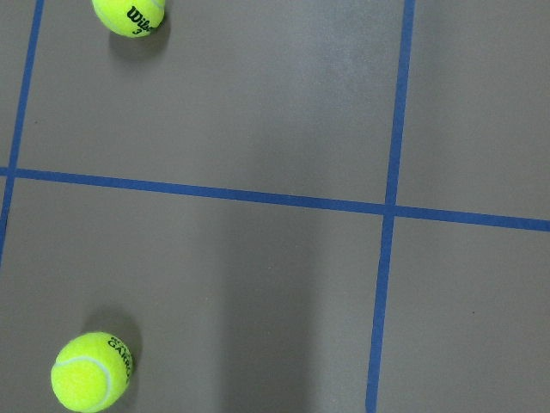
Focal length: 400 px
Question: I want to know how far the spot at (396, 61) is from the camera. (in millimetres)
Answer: Estimated at 383 millimetres.

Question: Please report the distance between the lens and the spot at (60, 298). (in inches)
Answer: Looks like 16.3 inches.

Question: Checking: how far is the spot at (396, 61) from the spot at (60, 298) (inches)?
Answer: They're about 16.4 inches apart.

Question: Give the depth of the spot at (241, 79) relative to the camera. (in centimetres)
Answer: Its depth is about 40.3 centimetres.

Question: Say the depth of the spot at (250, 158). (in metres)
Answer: That's 0.396 metres.

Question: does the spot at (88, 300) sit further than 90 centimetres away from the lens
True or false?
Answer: False.

